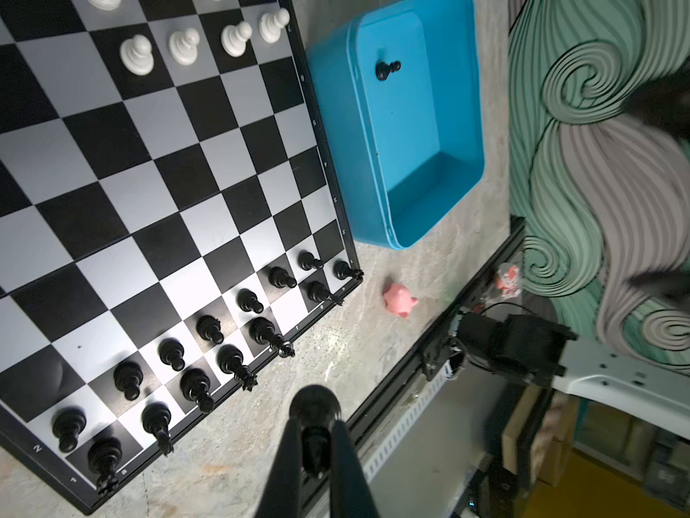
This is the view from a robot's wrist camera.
<question>What's the camera depth reading for pixel 177,251?</question>
<answer>around 18.5 centimetres</answer>
<question>Report the depth value at pixel 590,146.</question>
<answer>around 56.4 centimetres</answer>
<question>Tell me how far it is between pixel 59,355 and pixel 544,268.</question>
<answer>around 82.4 centimetres</answer>
<question>Compute the depth of pixel 599,265 in camera coordinates.</question>
<answer>around 63.9 centimetres</answer>
<question>Range to pixel 24,408?</question>
<answer>around 14.0 centimetres</answer>
<question>So how far away from us is pixel 544,268 in this picture?</question>
<answer>around 70.7 centimetres</answer>
<question>40 centimetres: is pixel 97,399 farther than that from the camera? True or false?</question>
<answer>false</answer>
